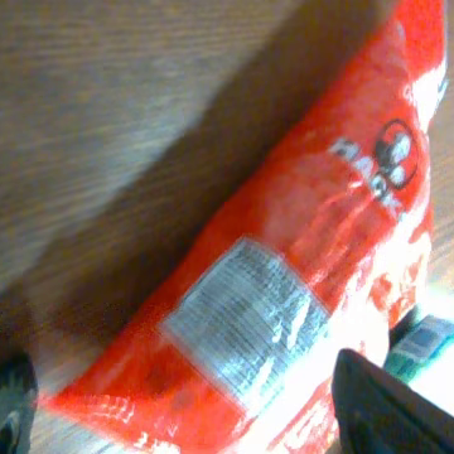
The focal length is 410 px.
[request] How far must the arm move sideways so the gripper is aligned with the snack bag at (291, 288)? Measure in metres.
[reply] 0.026 metres right
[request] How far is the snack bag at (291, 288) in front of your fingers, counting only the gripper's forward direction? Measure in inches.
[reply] 0.4 inches
